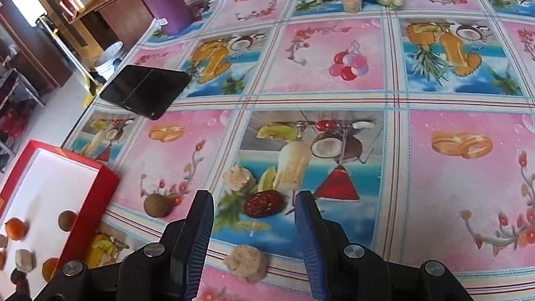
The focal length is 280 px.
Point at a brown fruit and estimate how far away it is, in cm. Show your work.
Pixel: (157, 204)
Opposite edges: (144, 199), (171, 212)
Size in pixels = sqrt((171 - 144)**2 + (212 - 199)**2) = 30 px
Actual size ~ 2.6 cm
Distance from the camera = focal length * actual size / size in pixels = 280 * 2.6 / 30 = 24.3 cm
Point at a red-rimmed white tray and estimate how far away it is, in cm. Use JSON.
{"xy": [91, 209], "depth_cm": 24.6}
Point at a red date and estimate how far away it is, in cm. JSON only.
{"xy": [264, 203], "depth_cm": 18.9}
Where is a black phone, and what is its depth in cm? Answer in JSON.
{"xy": [145, 92], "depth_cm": 35.9}
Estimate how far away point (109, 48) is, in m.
1.895
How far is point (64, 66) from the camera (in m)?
3.171
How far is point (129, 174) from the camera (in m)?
0.286
